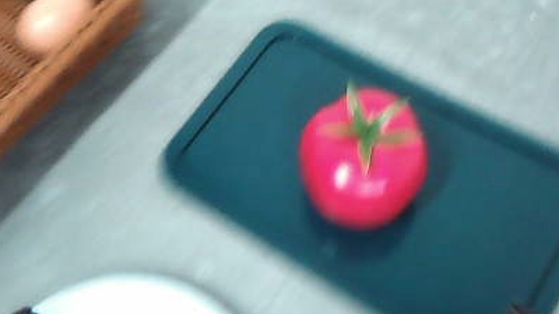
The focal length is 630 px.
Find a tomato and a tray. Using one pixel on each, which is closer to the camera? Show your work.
Tomato: pixel (364, 150), depth ~ 35.7 cm
Tray: pixel (498, 229), depth ~ 40.3 cm
Depths: 35.7 < 40.3
Closer to the camera: tomato
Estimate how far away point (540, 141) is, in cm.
42.4
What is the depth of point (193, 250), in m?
0.415
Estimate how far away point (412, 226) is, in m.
0.408
